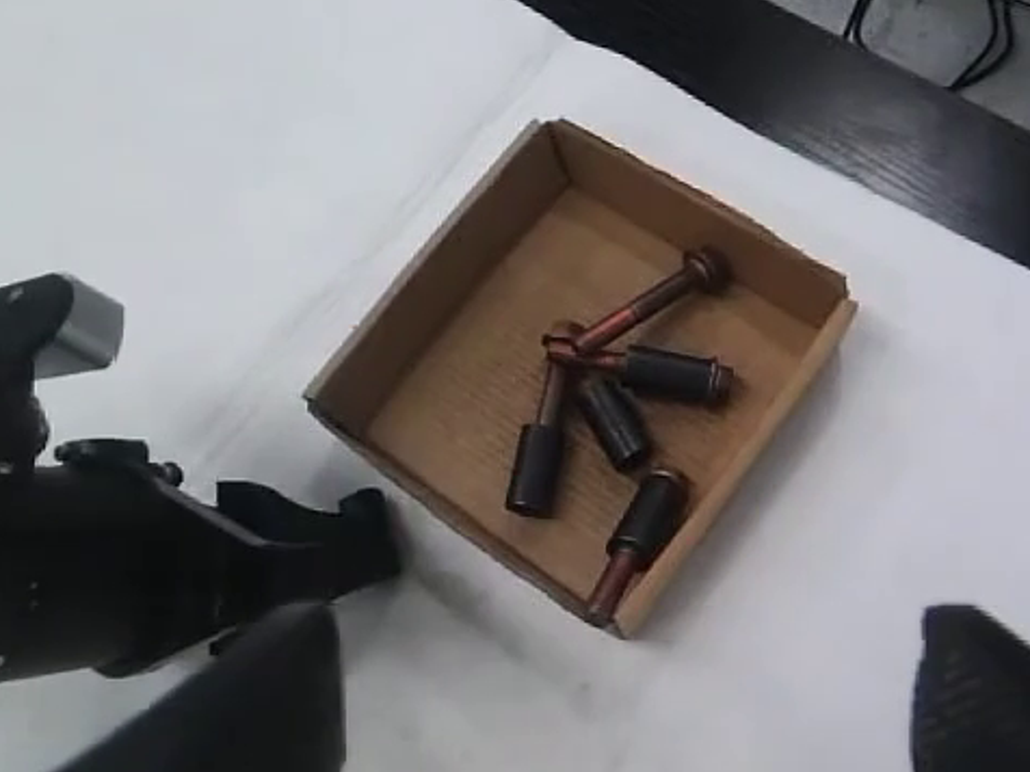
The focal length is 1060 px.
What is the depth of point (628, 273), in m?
0.45
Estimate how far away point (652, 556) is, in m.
0.38
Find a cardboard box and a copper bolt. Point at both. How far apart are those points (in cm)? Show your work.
Cardboard box: pixel (570, 228), depth ≈ 46.1 cm
Copper bolt: pixel (704, 271), depth ≈ 43.0 cm
Offset in the image plane ≈ 6.0 cm
Depth offset = 46.1 − 43.0 = 3.1 cm
Distance = √(offset in the image plane² + depth offset²) = √(6.0² + 3.1²) = 6.8 cm
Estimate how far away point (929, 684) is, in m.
0.12
